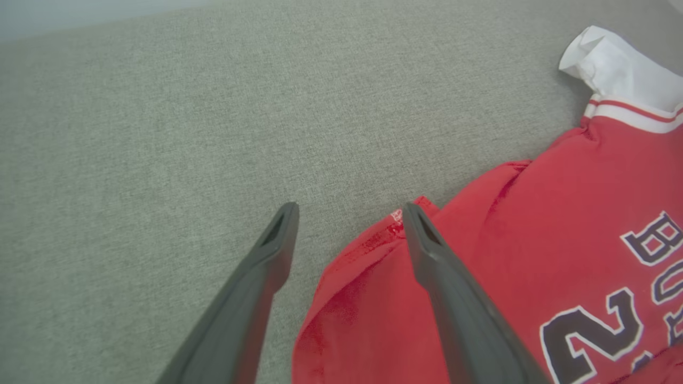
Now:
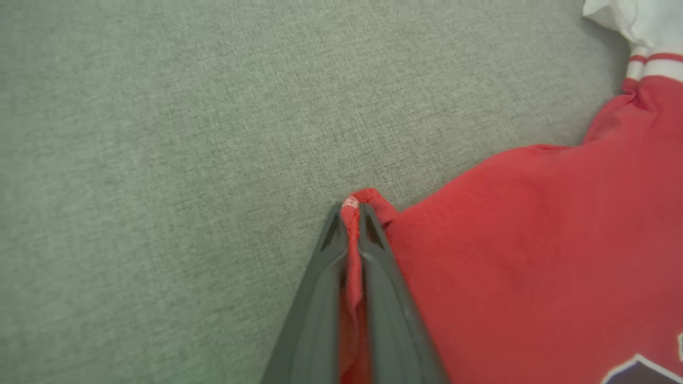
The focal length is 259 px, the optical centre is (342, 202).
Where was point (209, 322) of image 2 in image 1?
[306, 240]
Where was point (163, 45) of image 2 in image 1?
[277, 84]
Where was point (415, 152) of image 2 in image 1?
[426, 157]
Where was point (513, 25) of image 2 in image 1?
[500, 77]
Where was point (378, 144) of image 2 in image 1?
[403, 151]
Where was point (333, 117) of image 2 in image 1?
[377, 133]
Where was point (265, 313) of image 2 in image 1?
[336, 239]
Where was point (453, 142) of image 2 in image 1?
[451, 153]
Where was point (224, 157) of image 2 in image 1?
[314, 152]
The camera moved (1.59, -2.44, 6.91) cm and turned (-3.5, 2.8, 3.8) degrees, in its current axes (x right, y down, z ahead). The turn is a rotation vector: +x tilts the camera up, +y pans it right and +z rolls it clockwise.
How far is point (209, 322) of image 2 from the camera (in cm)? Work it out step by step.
Same point in image 1: (306, 240)
Lens distortion: small
Corrected for the turn = (306, 240) rotated by (3.5, -2.8, -3.8) degrees = (295, 227)
Disparity in y = 227 - 322 = -95 px
Pixels from centre = 227 - 202 = 25 px
Depth = (focal length · move down - pixels from centre · move ahead) / disparity = (259 · (-2.44) - 25 · 6.91) / (-95) = (-631.96 - 172.75) / (-95) = -804.71 / (-95) = 8.5 cm
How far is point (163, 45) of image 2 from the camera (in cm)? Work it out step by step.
Same point in image 1: (277, 84)
Lens distortion: too large to triangulate
Estimated depth ≈ 10.8 cm
